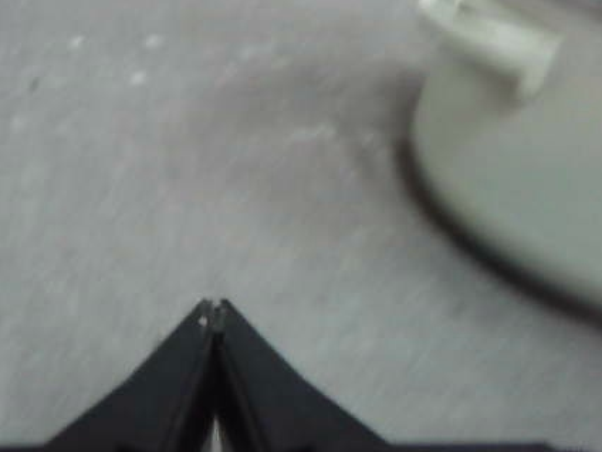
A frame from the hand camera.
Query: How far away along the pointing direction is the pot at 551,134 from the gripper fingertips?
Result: 15.8 cm along the approach axis.
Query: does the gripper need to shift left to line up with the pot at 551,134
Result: nope
